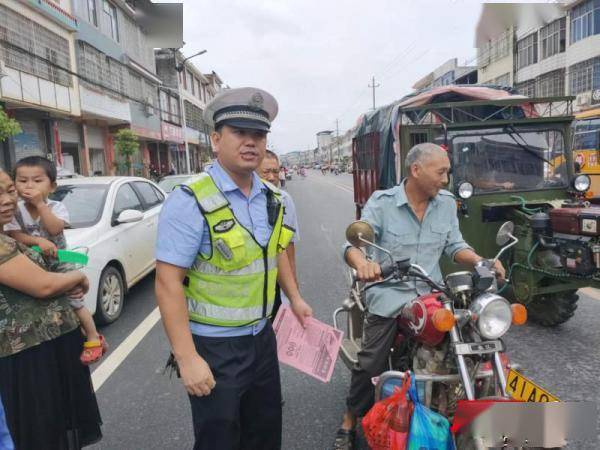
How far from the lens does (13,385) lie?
80.8 inches

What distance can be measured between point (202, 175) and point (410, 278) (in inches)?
48.8

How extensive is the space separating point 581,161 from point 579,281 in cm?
1126

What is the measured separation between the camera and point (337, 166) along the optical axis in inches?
2773

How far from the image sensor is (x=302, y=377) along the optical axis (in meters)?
3.72

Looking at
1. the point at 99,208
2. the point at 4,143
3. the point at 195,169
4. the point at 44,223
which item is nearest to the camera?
the point at 44,223

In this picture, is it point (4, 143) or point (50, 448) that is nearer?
point (50, 448)

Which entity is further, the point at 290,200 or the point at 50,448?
the point at 290,200

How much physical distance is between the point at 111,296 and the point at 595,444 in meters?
4.45

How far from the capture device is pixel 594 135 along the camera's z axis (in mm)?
13172

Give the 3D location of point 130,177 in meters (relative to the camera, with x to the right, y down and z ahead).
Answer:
(-2.40, -0.67, 6.61)

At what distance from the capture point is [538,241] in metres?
4.14

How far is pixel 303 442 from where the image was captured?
284 centimetres

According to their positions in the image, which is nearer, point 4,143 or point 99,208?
point 99,208

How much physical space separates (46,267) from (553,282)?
4.01m

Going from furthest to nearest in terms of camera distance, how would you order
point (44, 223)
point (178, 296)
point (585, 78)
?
1. point (585, 78)
2. point (44, 223)
3. point (178, 296)

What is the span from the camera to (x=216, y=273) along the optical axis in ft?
6.02

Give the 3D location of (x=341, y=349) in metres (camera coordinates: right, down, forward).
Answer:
(0.29, 0.86, 3.23)

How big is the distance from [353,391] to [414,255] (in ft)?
2.81

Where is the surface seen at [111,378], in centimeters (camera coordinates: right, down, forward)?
(-151, 123, 374)

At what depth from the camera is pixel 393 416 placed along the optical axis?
75.8 inches

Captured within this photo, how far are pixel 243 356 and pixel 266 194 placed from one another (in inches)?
27.7

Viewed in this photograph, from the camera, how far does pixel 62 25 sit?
17312mm
